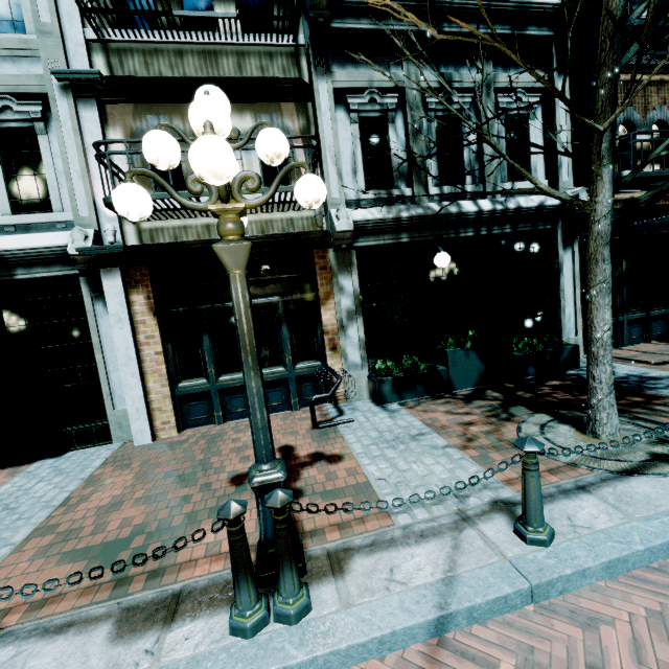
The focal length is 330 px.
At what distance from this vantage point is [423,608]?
2.24 m

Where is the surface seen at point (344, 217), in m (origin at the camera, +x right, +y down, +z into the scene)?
(0.18, -2.10, 6.02)

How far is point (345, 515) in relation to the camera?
3334mm

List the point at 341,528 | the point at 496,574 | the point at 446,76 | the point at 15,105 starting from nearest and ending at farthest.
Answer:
the point at 496,574
the point at 341,528
the point at 15,105
the point at 446,76

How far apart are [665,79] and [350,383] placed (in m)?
10.4

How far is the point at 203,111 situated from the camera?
193 cm

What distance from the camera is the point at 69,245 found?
17.5ft

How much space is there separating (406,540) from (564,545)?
1223 millimetres

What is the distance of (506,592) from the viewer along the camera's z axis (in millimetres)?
2291

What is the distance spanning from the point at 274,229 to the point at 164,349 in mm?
3051

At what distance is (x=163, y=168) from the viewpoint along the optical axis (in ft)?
7.72

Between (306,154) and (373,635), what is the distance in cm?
702

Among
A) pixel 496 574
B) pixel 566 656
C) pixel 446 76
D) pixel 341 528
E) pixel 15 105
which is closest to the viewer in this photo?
pixel 566 656

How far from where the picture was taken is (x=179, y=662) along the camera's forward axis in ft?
6.85

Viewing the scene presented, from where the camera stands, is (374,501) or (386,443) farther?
(386,443)

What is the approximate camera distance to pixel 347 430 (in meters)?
5.39

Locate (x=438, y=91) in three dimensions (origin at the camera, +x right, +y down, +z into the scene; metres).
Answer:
(2.10, -4.90, 6.75)

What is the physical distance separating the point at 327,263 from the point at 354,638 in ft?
17.9

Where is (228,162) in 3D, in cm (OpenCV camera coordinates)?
(-57, -92, 179)

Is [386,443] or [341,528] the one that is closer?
[341,528]

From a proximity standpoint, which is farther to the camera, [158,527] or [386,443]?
[386,443]

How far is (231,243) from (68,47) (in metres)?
6.24

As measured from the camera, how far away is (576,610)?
2.26 metres
